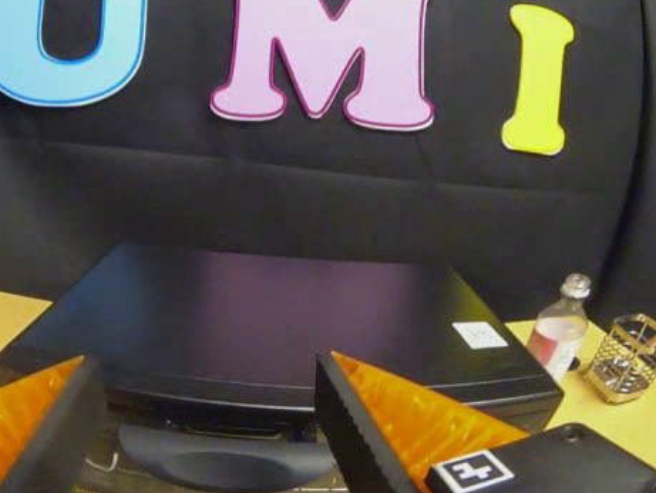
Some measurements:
[request] Let me know how far beyond the spot at pixel 454,348 the spot at pixel 548,321 sits along the viewing direction. I need it in centimeters. Leave out the unit.
[reply] 18.2
[request] Let me know how far beyond the spot at pixel 389,486 the spot at pixel 500,133 sits along the viewing direction. I need it in centimeters. Leave out the unit.
[reply] 68.5
[request] Let me know how far beyond the spot at pixel 269,438 the spot at pixel 26,220 sits along the viewing direction. I need it in centimeters. Leave out the unit.
[reply] 39.3
[request] From the viewpoint of this shot, is the spot at pixel 71,20 under 90 centimetres away?
[reply] Yes
[request] How far would I have to move to get from the spot at pixel 269,438 to the spot at pixel 454,348 in a straight line? I need it in centimeters. Leave out the unit.
[reply] 13.2
[request] If I drew a straight line from the spot at pixel 548,321 to the spot at pixel 71,20, how long would it be? I need it in centimeters. Leave out the unit.
[reply] 77.7
